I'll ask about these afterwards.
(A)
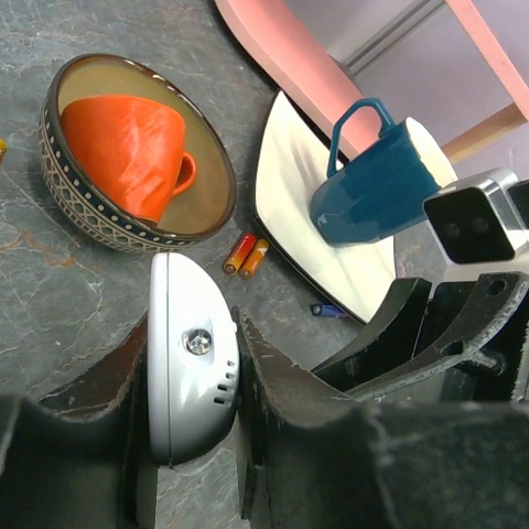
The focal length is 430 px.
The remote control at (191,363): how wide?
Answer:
1.8 centimetres
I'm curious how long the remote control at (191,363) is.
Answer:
4.0 centimetres
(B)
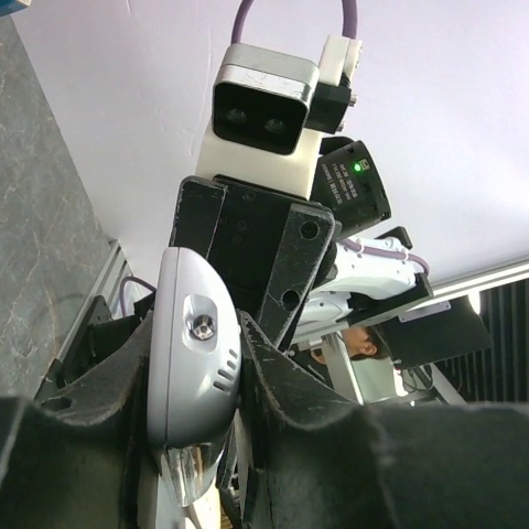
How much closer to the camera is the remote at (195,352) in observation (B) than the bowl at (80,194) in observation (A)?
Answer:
10.2 centimetres
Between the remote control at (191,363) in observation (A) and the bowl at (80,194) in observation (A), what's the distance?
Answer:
12.7 centimetres
